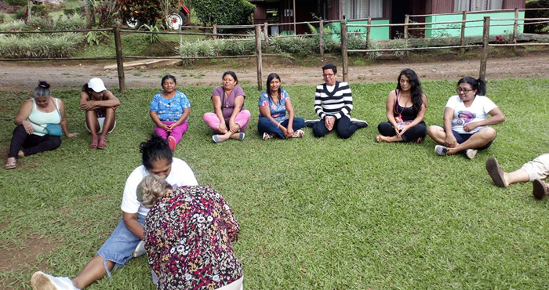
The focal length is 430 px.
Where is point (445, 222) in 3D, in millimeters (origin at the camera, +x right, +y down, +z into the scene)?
(1327, 607, 3320)

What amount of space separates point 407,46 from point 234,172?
10638mm

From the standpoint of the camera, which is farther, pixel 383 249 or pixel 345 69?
pixel 345 69

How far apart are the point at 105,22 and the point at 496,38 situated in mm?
13637

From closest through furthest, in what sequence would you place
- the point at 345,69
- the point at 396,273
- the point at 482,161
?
the point at 396,273 < the point at 482,161 < the point at 345,69

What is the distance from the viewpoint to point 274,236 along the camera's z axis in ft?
10.7

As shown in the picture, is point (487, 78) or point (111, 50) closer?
point (487, 78)

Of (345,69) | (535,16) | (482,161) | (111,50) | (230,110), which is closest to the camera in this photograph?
(482,161)

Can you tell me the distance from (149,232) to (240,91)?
3.97 meters

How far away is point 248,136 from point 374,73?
6085 mm

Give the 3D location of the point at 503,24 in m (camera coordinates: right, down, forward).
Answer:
(7.48, -3.93, 13.91)

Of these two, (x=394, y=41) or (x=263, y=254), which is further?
(x=394, y=41)

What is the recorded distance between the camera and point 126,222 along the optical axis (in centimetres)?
282

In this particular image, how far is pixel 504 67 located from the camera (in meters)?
11.0

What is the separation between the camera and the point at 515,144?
515 centimetres

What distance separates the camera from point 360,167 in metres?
4.61

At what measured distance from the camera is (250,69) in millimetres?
12219

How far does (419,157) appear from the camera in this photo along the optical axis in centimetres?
485

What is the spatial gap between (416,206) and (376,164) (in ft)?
3.53

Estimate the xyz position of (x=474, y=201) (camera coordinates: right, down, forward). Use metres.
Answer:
(1.73, 0.49, 3.70)

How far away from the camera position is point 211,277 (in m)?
1.98

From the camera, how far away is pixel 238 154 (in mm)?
5266

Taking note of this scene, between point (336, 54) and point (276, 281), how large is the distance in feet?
38.4
